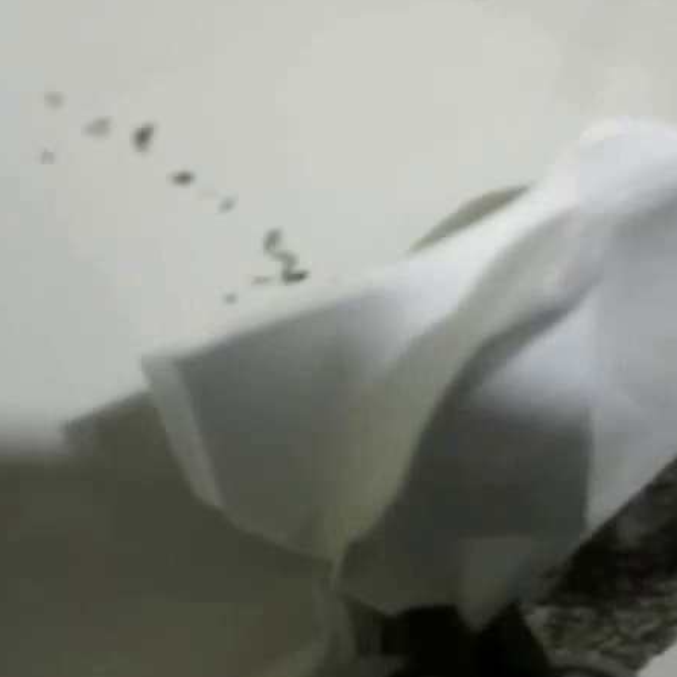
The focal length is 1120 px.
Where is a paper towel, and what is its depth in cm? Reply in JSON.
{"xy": [557, 356], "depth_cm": 13.0}
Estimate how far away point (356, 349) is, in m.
0.136
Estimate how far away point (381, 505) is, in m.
0.141
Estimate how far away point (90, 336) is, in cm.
13.3
